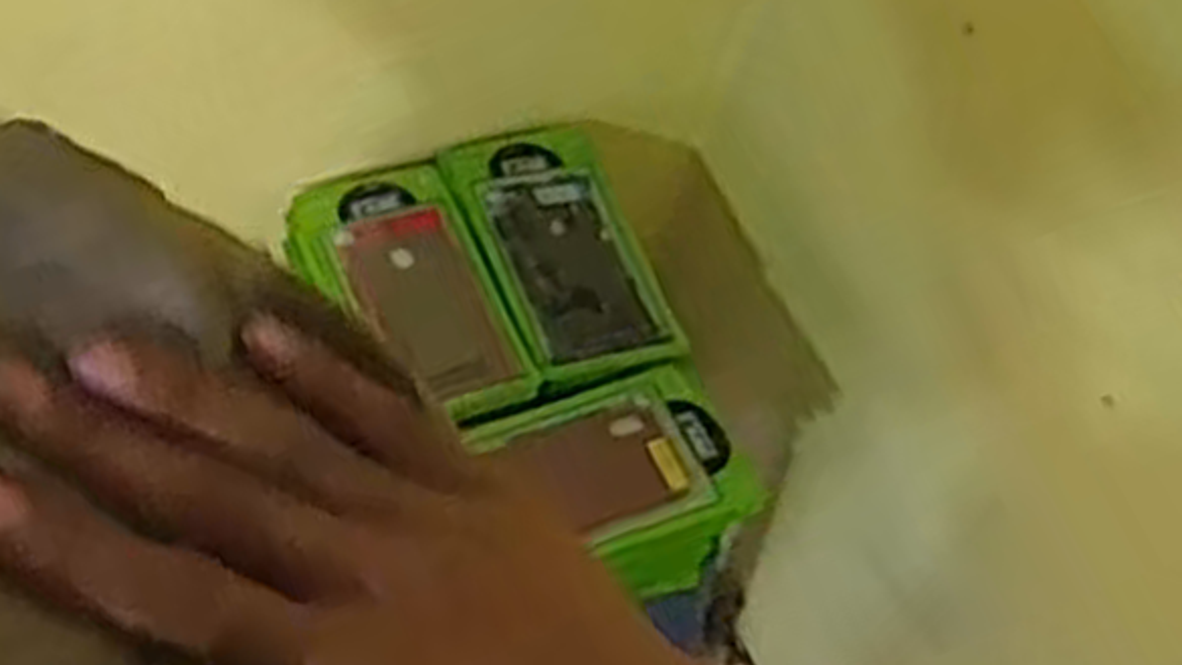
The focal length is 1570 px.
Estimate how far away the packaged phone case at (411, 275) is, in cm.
109.4
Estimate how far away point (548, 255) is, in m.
1.115
